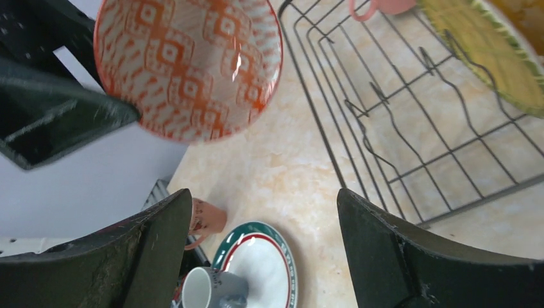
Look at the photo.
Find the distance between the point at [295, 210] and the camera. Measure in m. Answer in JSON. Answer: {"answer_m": 0.449}
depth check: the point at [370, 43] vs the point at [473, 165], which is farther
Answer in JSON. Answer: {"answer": "point at [370, 43]"}
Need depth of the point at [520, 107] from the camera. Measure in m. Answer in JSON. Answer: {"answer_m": 0.278}
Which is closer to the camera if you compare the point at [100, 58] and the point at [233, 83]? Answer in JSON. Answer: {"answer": "point at [100, 58]"}
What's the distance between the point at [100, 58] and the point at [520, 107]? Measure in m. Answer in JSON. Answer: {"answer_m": 0.371}
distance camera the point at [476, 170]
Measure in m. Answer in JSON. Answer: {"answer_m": 0.299}
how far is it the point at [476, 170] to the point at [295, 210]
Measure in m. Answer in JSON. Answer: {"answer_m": 0.249}
